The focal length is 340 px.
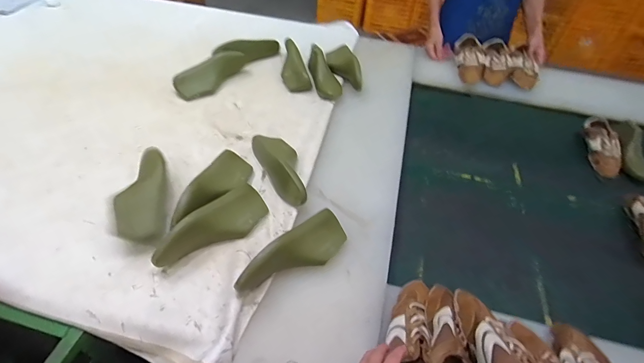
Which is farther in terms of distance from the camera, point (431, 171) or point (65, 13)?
point (65, 13)

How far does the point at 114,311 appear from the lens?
634 millimetres

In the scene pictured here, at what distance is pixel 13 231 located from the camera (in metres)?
0.725

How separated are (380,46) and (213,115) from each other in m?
0.706

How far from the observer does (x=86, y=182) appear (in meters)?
0.838

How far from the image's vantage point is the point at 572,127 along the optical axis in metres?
1.167

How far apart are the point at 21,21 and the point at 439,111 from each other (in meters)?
1.771

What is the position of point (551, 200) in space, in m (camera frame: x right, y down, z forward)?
(0.661, 0.055, 0.989)

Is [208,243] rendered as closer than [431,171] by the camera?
Yes

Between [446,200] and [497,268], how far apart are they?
0.206 metres

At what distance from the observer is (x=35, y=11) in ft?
4.859

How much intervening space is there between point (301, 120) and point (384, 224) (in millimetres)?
419

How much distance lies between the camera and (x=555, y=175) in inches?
40.73

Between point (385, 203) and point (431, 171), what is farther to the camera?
point (431, 171)

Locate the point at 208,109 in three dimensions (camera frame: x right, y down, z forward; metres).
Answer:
(-0.349, -0.222, 1.054)

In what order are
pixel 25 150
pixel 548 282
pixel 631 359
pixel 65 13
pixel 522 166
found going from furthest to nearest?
pixel 65 13 → pixel 522 166 → pixel 25 150 → pixel 548 282 → pixel 631 359

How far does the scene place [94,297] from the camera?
64.5 centimetres

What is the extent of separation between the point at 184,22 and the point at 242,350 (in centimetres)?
148.5

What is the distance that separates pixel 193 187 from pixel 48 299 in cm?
32.3

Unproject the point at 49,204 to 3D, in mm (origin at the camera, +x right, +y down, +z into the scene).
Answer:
(-623, 52, 783)

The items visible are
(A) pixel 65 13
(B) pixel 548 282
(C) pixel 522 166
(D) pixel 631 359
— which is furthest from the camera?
(A) pixel 65 13

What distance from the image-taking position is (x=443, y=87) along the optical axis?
1.305 metres

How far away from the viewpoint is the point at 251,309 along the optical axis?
649 millimetres
